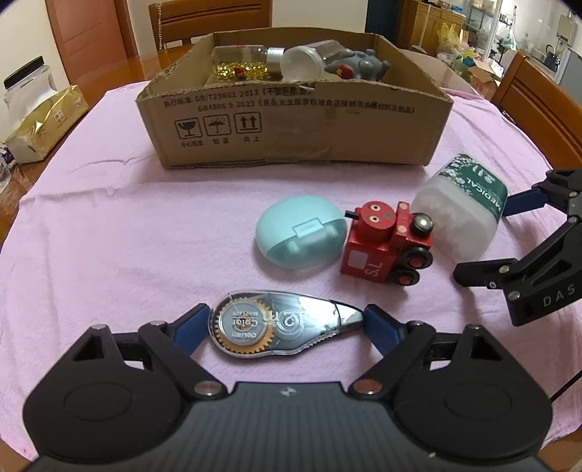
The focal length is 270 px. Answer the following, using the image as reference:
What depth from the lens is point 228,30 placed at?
62.4cm

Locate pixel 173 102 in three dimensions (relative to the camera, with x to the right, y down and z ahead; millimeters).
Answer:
(-84, -105, 166)

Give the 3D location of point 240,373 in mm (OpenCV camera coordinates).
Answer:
(-25, 70, 134)

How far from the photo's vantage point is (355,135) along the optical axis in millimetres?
198

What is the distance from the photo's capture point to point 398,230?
127 millimetres

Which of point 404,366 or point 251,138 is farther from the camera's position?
point 251,138

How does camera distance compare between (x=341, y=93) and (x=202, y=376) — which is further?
(x=341, y=93)

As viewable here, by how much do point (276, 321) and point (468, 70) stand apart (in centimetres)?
348.1

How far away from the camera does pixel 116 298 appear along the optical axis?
0.511ft

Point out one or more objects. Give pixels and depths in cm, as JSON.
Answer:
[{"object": "red toy train", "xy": [386, 243], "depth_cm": 13.9}, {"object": "correction tape", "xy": [284, 323], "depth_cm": 13.7}]

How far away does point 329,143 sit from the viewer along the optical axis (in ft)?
0.675

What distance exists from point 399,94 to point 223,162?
154 mm

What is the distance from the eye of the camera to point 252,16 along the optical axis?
593 mm

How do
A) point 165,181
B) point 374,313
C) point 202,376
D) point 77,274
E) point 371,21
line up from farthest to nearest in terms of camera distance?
point 371,21 → point 165,181 → point 77,274 → point 374,313 → point 202,376

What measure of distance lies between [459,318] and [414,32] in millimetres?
3904

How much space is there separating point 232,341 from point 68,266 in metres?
0.157

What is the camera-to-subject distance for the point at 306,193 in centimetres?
20.6

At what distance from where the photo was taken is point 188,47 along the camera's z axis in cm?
47.4
